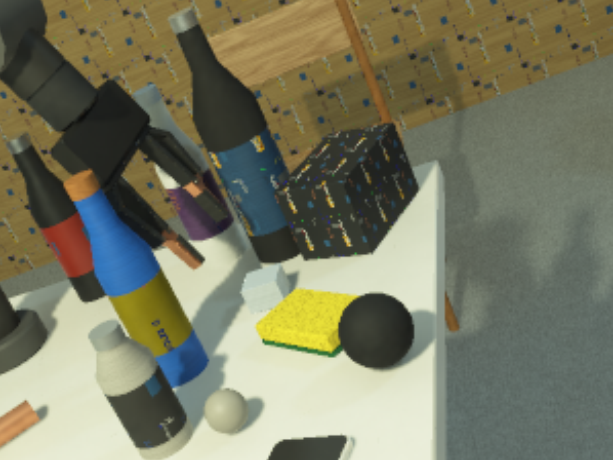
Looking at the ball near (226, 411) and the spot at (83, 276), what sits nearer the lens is the ball near (226, 411).
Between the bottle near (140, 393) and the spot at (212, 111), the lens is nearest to the bottle near (140, 393).
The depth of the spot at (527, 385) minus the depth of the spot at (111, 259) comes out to 129.6 cm.
